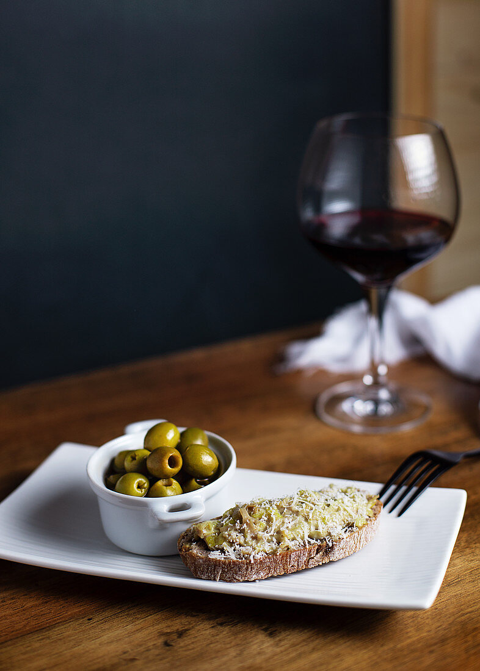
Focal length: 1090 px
Operator: Between the white ceramic bowl at pixel (156, 512) and the wine glass base, what's closest to the camera?
Robot: the white ceramic bowl
Operator: What would you say the width of the wine glass is? A rough figure will do. Don't use digits.
Robot: ten centimetres
Operator: Which is larger when measured along its greatest length, the wine glass base or the wine glass?
Robot: the wine glass
Operator: Could you tell me the width of the wine glass stem? A rough figure will do. Don't use digits.
Robot: one centimetre
Operator: gripper aperture needed for the white ceramic bowl at pixel (156, 512)? A rough figure will do. Don't use digits.
Robot: seven centimetres
